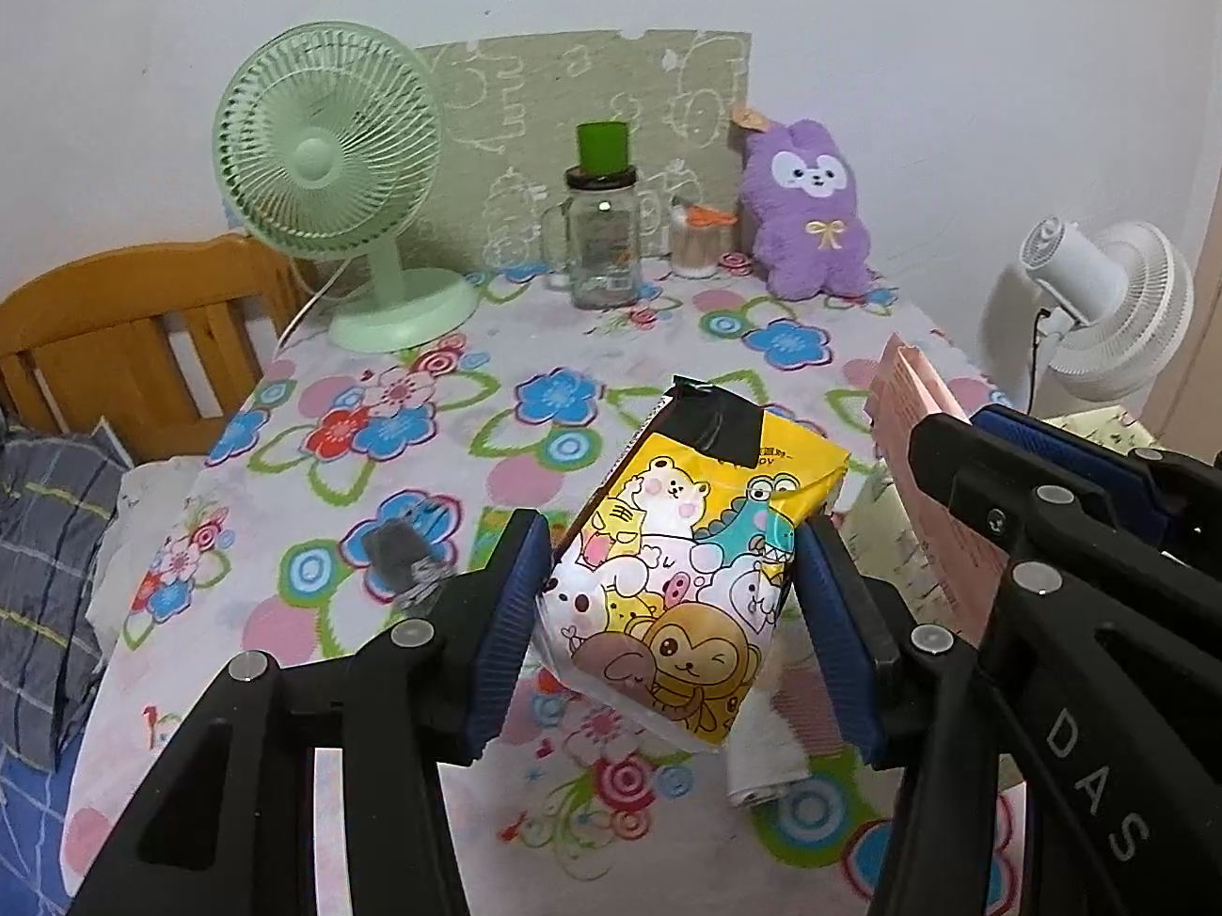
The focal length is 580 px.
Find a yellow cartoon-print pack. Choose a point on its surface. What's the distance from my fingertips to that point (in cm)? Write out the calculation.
Where the fingertips would meet: pixel (666, 525), depth ≈ 13.1 cm
Yellow cartoon-print pack: pixel (695, 569), depth ≈ 10.6 cm
Ahead = object depth - fingertip depth = 10.6 - 13.1 = -2.5 cm
Right of the fingertips ≈ 0.6 cm
Down from the fingertips ≈ 0.2 cm
Straight-line distance = √(ahead² + right² + down²) = √((-2.5)² + 0.6² + 0.2²) = 2.6 cm
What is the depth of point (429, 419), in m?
0.44
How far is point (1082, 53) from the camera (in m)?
0.63
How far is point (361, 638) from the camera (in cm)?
27.0
